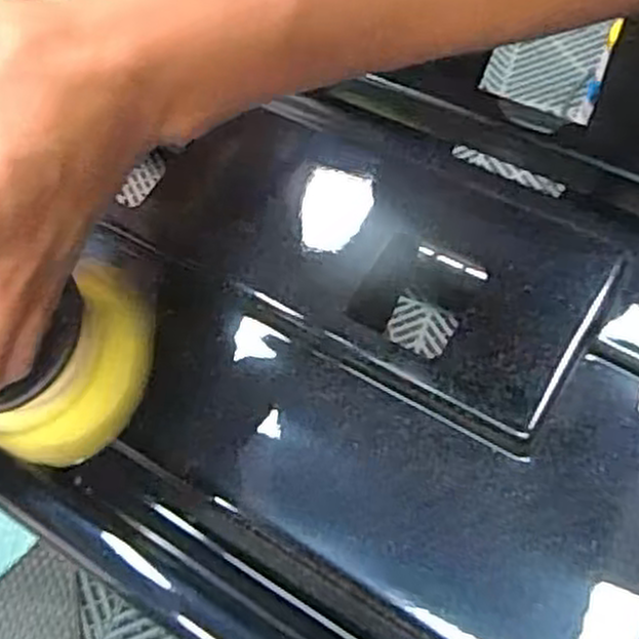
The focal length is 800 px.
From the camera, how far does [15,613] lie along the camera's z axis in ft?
2.50

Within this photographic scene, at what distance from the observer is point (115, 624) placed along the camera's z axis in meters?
0.78

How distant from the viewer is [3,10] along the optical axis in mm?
235

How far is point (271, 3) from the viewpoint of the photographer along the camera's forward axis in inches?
9.58

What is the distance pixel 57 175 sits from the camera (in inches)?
9.55

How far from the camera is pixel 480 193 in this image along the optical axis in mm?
498

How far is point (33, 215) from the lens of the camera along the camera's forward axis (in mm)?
240

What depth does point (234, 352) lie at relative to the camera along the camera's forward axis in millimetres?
439

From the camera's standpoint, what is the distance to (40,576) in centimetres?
78.4
